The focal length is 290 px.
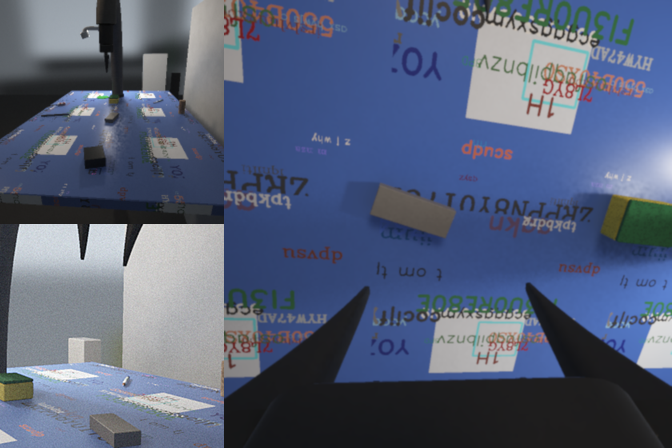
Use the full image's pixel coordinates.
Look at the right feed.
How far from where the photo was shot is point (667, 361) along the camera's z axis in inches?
21.09

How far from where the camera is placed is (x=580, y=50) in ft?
1.132

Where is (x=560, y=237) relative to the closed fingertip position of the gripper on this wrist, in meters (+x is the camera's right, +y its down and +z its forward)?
(0.161, -0.014, 0.269)

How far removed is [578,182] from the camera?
0.396 meters

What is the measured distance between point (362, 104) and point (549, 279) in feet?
1.128

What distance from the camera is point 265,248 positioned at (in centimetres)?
35.4

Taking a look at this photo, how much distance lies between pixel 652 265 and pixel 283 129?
0.546 metres

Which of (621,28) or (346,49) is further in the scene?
(621,28)

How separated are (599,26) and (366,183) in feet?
1.070

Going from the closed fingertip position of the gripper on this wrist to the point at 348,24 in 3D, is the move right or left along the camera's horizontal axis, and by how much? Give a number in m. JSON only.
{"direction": "left", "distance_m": 0.101}

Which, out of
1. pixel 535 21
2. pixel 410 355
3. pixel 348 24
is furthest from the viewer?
pixel 410 355

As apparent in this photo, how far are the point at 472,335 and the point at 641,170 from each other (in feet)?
1.097

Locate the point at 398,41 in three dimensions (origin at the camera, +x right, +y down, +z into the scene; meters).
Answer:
(-0.052, -0.193, 0.311)

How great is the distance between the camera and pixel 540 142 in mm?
371

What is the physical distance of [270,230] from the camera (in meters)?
0.349

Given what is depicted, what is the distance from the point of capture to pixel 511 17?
1.057 ft

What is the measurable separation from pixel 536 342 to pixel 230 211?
0.460m

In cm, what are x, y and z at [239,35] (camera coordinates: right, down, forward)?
(-20.4, -18.4, 28.7)

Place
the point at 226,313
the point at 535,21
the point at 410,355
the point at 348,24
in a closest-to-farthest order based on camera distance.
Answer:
1. the point at 348,24
2. the point at 535,21
3. the point at 226,313
4. the point at 410,355

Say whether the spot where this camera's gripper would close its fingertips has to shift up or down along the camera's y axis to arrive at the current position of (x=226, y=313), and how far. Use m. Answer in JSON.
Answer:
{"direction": "down", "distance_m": 0.080}

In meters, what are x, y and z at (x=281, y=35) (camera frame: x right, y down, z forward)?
(-0.166, -0.187, 0.293)

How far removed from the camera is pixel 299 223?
352mm

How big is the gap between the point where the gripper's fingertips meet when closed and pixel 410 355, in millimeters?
335

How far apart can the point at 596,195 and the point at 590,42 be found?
18.8cm

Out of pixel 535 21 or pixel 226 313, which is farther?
pixel 226 313

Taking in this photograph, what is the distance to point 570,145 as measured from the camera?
0.379m
